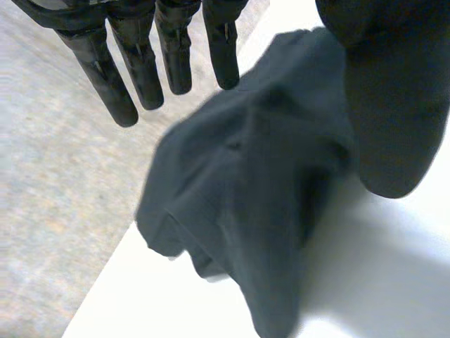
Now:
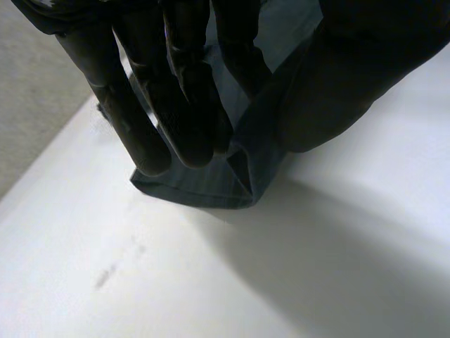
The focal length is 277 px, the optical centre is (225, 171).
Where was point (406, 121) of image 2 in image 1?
out of view
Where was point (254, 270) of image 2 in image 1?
out of view
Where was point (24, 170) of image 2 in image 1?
[97, 278]
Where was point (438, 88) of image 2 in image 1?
out of view
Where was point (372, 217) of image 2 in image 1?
out of view
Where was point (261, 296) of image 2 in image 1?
out of view
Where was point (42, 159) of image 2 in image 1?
[113, 265]
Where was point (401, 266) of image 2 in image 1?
out of view
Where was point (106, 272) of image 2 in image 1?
out of view
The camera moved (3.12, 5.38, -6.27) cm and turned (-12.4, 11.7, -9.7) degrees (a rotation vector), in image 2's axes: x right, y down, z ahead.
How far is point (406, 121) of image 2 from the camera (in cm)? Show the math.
In image 1: out of view, so can't triangulate
Estimated depth ≈ 22.9 cm
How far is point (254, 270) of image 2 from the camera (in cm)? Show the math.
In image 1: out of view, so can't triangulate
Estimated depth ≈ 21.9 cm
